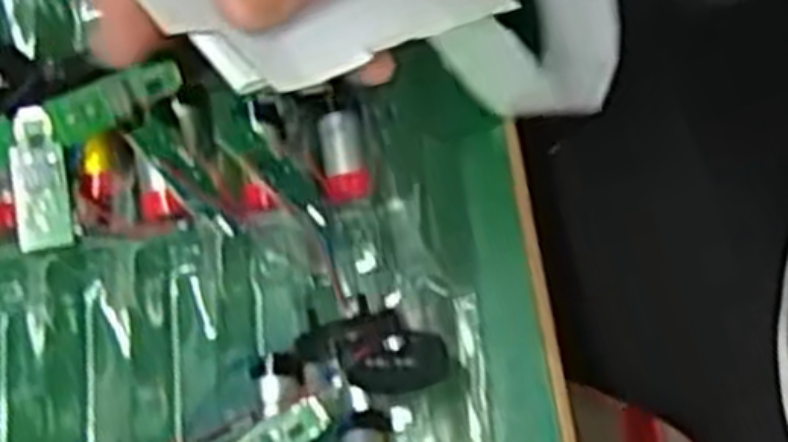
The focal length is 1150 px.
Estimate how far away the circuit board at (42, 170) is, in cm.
36.3
